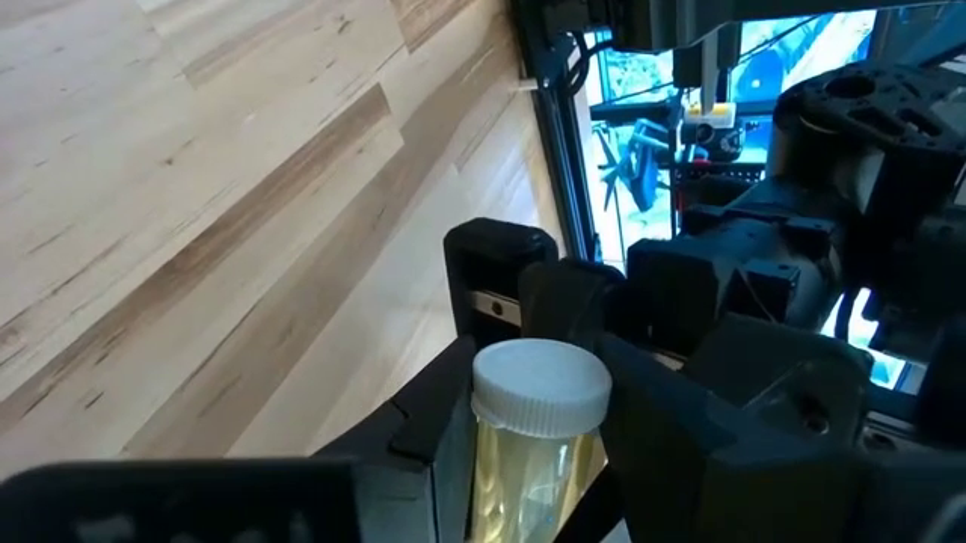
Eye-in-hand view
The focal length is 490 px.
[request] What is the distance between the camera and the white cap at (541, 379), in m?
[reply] It's roughly 0.09 metres from the lens.
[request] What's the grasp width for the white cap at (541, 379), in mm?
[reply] Something like 24 millimetres.
